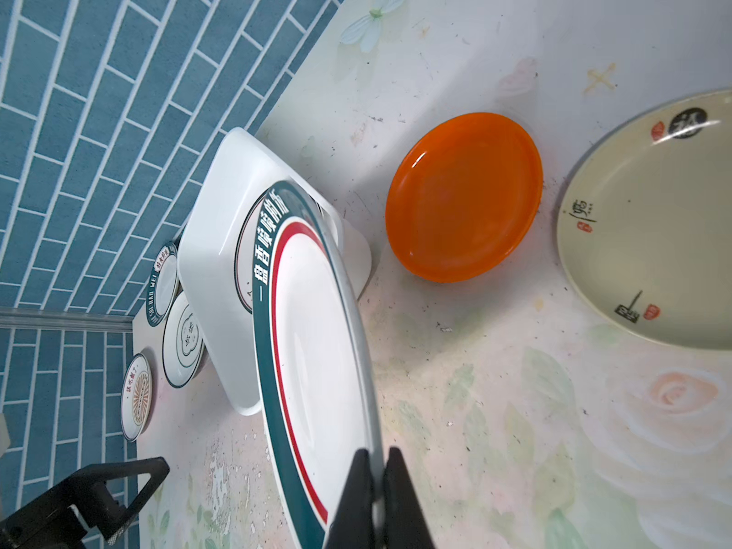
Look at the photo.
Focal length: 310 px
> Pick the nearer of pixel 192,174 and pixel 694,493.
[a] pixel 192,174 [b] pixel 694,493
b
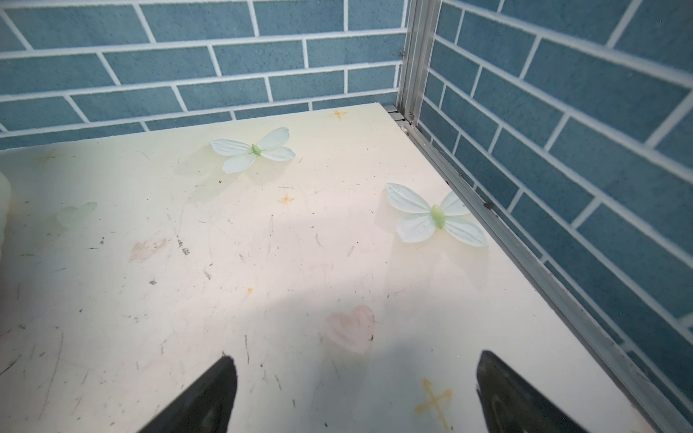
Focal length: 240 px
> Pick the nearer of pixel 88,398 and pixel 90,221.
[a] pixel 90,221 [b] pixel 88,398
b
